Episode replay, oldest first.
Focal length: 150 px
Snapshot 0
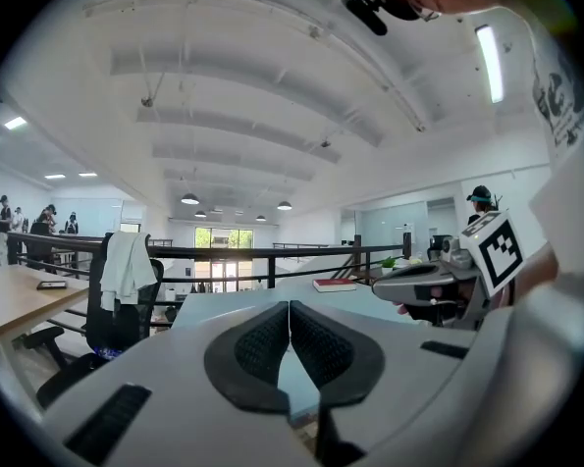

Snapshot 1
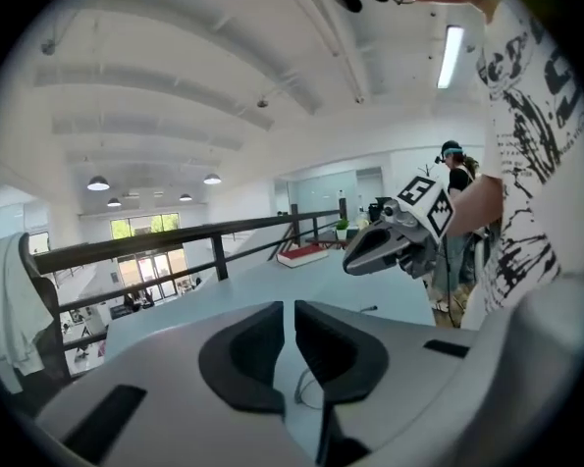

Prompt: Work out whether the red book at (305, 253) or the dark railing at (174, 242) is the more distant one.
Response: The red book.

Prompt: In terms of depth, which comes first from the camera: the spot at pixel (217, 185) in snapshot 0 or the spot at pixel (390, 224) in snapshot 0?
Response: The spot at pixel (390, 224) in snapshot 0.

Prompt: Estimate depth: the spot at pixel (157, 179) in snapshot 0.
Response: About 3.84m.

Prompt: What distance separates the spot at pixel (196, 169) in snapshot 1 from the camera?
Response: About 5.13m.

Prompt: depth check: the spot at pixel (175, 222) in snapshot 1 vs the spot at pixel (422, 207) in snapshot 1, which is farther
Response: The spot at pixel (175, 222) in snapshot 1.

